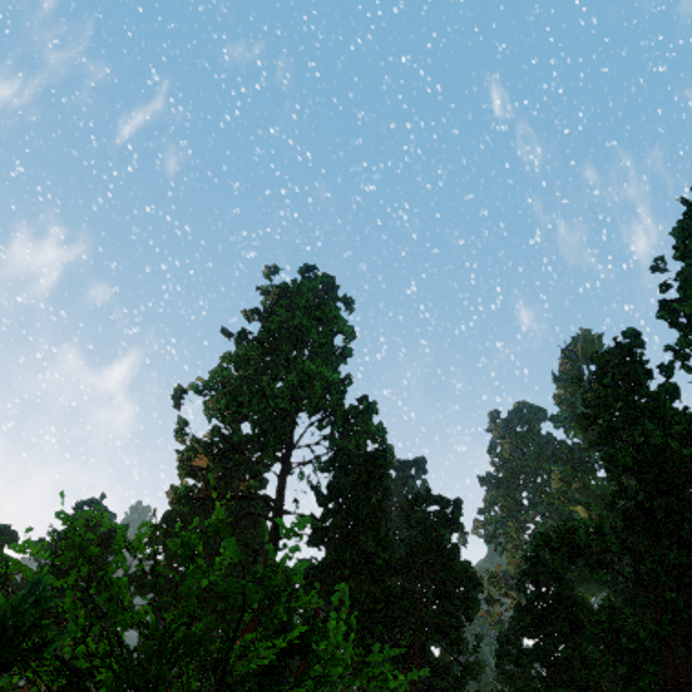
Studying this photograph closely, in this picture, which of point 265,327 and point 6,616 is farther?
point 265,327

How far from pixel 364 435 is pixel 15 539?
125 feet

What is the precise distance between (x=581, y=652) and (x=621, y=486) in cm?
1129

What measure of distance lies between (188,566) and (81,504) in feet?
198

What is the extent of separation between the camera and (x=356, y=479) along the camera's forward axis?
1714 inches

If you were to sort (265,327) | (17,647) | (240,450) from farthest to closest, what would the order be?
(265,327), (240,450), (17,647)

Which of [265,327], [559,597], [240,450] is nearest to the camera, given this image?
[559,597]

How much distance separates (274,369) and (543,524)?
4277cm

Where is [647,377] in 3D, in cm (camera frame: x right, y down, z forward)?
(2194, 239, 4094)

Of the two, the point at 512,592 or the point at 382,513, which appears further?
the point at 512,592

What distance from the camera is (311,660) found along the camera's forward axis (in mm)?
18487

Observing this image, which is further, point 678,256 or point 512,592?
point 512,592

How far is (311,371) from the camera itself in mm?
49037

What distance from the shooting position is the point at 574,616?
35.6 meters

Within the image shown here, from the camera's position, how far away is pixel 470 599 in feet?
129

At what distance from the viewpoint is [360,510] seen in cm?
4149

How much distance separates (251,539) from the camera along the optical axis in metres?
58.4

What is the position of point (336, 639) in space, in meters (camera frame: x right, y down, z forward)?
(-0.10, 3.41, 6.45)

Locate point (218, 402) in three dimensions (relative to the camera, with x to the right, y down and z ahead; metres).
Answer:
(-9.67, 4.60, 45.46)

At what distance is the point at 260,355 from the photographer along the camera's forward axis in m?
52.6

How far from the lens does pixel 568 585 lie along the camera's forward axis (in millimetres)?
38245

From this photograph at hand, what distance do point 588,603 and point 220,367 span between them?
44581 millimetres

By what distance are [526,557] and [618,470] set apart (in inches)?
436
